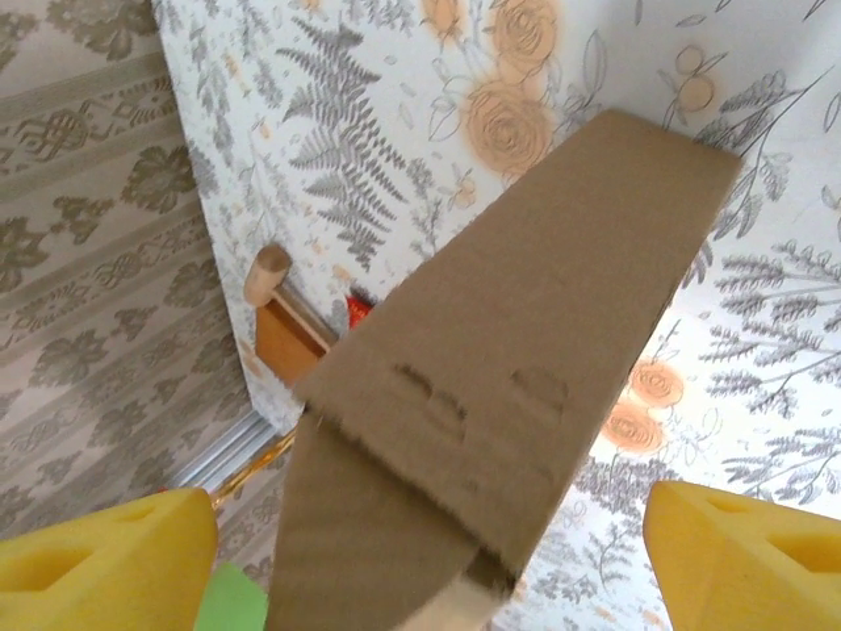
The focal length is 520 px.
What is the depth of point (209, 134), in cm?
38.9
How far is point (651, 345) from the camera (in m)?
0.24
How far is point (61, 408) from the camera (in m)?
0.51
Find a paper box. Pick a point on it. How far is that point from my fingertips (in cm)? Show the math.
Where the fingertips would meet: pixel (430, 510), depth ≈ 9.3 cm
Paper box: pixel (448, 427), depth ≈ 9.7 cm
Ahead = object depth - fingertip depth = 9.7 - 9.3 = 0.4 cm
Right of the fingertips ≈ 0.3 cm
Down from the fingertips ≈ -1.4 cm
Straight-line distance = sqrt(ahead^2 + right^2 + down^2) = sqrt(0.4^2 + 0.3^2 + (-1.4)^2) = 1.5 cm
